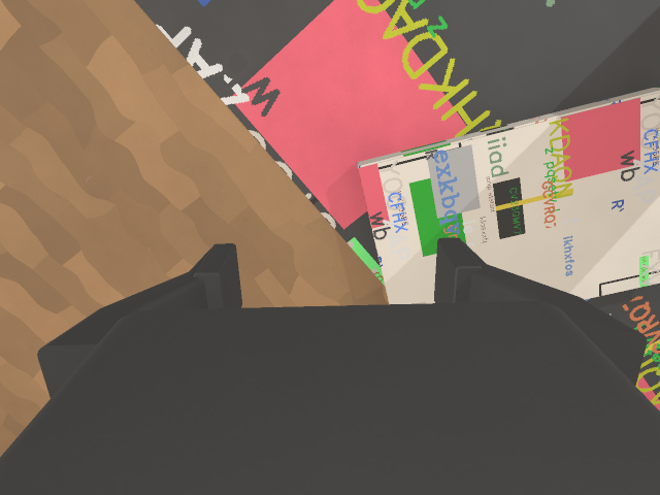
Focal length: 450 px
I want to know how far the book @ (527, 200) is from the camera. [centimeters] 26.8 centimeters
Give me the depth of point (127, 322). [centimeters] 7.7 centimeters
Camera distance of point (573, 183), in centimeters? 26.5 centimeters
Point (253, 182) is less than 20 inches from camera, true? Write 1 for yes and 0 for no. 1
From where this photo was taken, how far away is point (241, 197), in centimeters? 28.0 centimeters
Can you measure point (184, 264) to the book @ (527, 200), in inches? 8.6 inches
